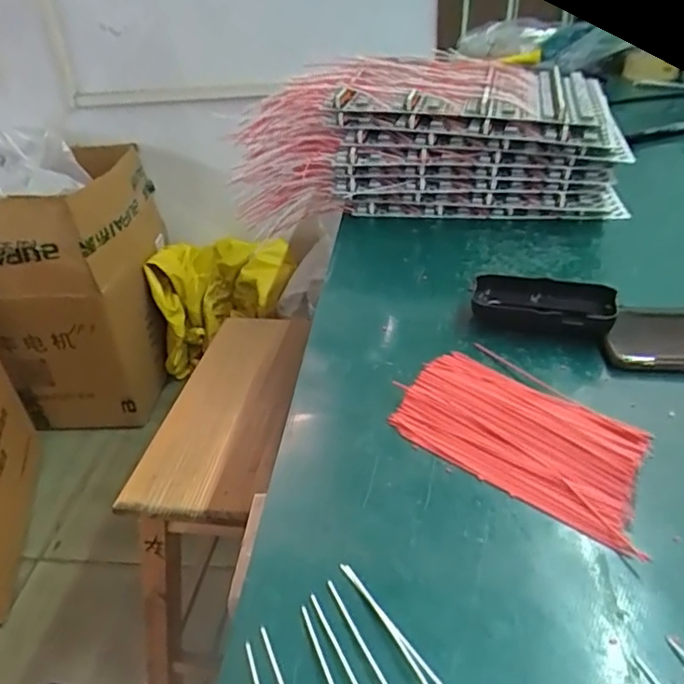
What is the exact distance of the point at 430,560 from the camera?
30.5 cm

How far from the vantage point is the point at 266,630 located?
0.900 feet

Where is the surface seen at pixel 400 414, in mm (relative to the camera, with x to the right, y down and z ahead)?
(38, 47, 388)

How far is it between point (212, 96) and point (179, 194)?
1.118 feet

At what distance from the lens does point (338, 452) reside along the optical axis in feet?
1.222

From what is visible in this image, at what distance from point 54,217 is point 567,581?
1151 millimetres

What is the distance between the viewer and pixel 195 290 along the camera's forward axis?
1.395m

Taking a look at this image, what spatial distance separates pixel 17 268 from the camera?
120.2 cm

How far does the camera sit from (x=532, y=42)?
1028 millimetres

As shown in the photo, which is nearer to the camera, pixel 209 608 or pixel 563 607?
pixel 563 607

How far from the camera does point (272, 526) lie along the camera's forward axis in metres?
0.333

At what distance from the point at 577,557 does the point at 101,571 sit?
3.455 ft

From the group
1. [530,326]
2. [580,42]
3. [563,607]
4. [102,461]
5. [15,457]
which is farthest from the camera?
[102,461]

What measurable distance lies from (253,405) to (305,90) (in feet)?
1.214

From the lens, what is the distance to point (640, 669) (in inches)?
10.24

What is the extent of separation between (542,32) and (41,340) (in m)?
1.142

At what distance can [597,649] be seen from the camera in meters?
0.267

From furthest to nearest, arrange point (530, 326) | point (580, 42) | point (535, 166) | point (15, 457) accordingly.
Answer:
point (15, 457)
point (580, 42)
point (535, 166)
point (530, 326)

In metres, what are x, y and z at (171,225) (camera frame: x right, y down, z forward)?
(-0.428, -0.295, 1.503)

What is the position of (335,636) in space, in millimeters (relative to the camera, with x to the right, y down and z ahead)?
(-3, 134, 271)

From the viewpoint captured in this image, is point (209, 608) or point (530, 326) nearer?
point (530, 326)

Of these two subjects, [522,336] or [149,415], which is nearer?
[522,336]

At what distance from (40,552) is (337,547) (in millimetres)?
1061
